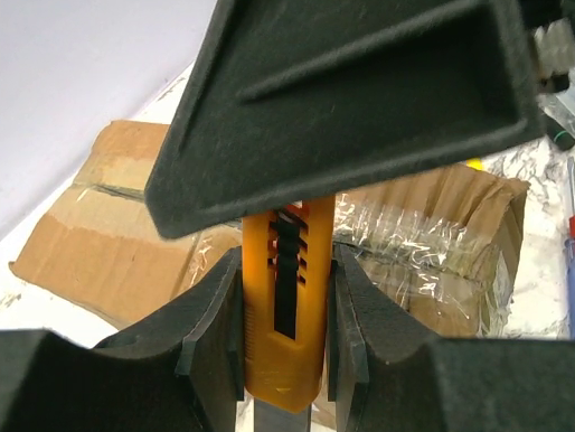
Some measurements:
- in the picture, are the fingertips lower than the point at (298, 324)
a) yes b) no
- b)
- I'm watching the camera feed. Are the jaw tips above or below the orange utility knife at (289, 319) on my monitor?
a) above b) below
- a)
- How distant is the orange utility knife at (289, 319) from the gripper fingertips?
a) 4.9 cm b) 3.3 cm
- b)
